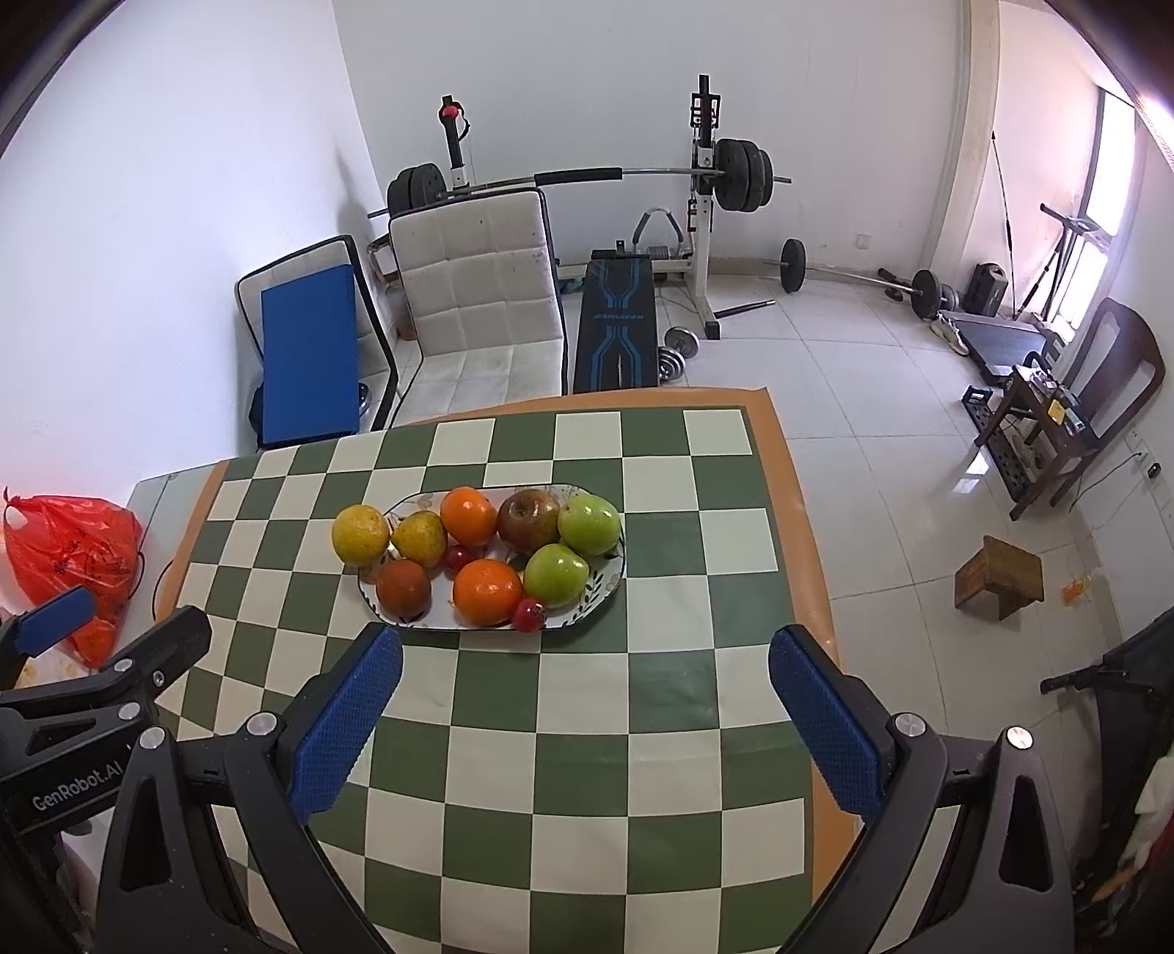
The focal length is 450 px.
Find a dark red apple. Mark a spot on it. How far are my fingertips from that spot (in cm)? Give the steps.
Where the fingertips would meet: pixel (586, 621), depth: about 12.9 cm
Dark red apple: pixel (527, 518), depth: about 41.0 cm
Forward = object depth - fingertip depth = 41.0 - 12.9 = 28.1 cm
Right of the fingertips: about -5.1 cm
Down from the fingertips: about -1.7 cm
Distance = sqrt(forward^2 + right^2 + down^2) = sqrt(28.1^2 + (-5.1)^2 + (-1.7)^2) = 28.6 cm
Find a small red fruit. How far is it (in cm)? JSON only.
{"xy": [527, 617], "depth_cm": 36.7}
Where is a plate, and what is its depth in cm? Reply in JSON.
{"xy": [605, 577], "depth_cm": 41.6}
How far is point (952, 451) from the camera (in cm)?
134.3
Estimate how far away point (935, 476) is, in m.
1.285
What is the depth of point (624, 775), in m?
0.328
